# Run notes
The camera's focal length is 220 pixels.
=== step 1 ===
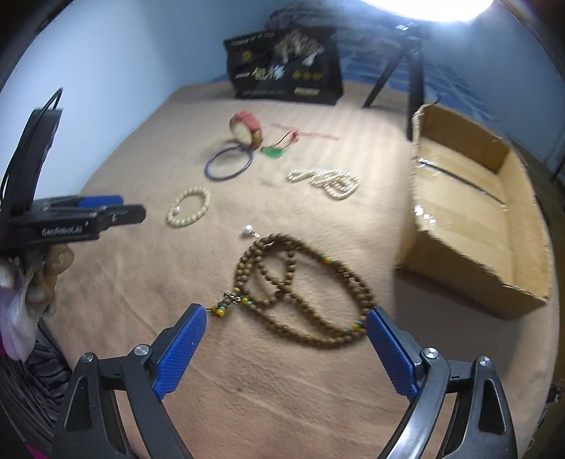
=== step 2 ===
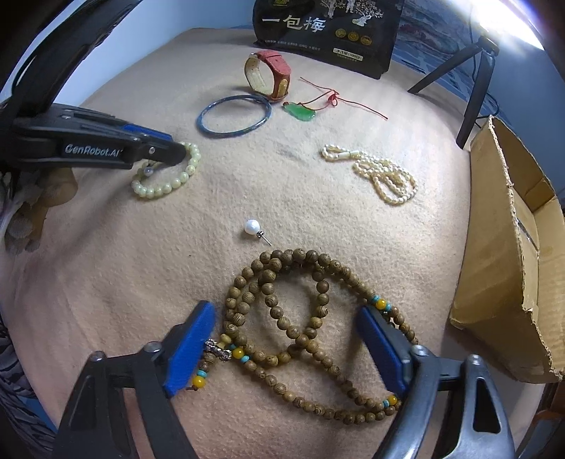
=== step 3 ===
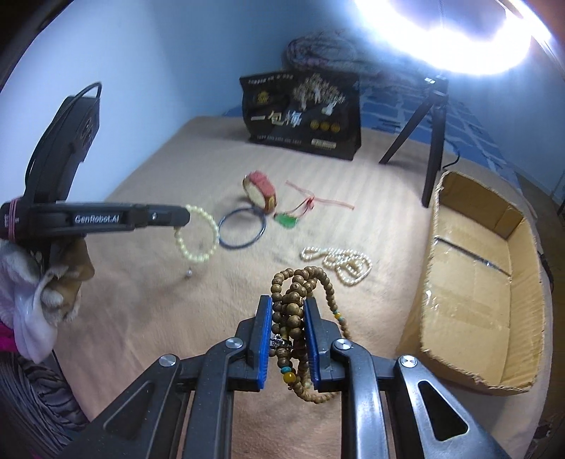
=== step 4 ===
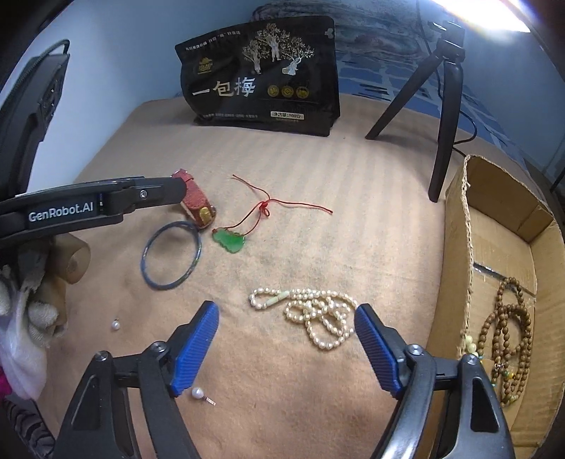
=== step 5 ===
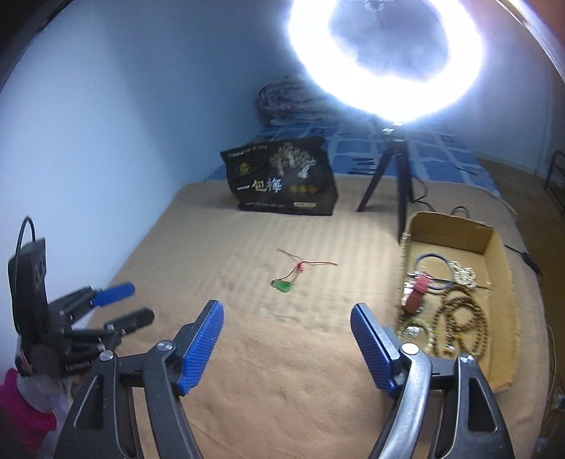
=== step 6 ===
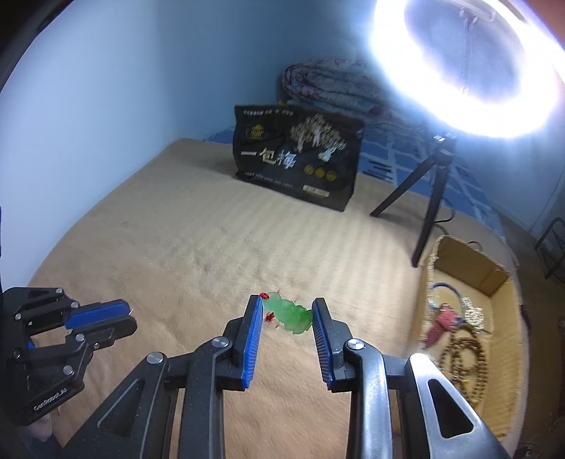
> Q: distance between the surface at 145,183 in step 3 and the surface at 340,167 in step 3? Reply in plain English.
About 422 mm apart.
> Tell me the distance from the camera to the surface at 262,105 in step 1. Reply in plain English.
About 366 mm.
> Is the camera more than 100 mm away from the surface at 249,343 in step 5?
Yep
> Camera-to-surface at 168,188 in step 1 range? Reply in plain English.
Its depth is about 275 mm.
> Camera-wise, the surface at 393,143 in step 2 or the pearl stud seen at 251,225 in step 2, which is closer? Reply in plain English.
Pretty sure it's the pearl stud seen at 251,225 in step 2.
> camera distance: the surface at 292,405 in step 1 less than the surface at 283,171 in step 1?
Yep
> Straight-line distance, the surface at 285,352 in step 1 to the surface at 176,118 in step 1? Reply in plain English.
About 535 mm.
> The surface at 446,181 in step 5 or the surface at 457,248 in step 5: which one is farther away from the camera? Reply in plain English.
My answer is the surface at 446,181 in step 5.
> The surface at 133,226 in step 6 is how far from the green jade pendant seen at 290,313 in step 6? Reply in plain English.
approx 352 mm
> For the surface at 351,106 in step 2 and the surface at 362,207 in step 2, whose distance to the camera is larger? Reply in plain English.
The more distant is the surface at 351,106 in step 2.
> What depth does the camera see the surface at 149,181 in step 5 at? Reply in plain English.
Close to 559 mm.
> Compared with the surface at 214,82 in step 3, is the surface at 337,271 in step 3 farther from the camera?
Nope
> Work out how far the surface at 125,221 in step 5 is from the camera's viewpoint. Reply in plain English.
Somewhere near 501 mm.
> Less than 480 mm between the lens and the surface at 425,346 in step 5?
Yep
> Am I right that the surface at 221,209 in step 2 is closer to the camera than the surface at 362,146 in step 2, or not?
Yep
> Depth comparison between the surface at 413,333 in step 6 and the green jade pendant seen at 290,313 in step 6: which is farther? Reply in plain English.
I think the surface at 413,333 in step 6.
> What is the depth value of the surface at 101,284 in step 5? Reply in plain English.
437 mm or so.
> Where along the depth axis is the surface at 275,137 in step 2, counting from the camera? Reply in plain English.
The depth is 162 mm.
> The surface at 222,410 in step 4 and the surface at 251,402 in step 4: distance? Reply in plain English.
Estimated: 23 mm.
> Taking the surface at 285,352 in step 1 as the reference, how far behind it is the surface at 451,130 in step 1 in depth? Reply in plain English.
Looks like 66 mm.
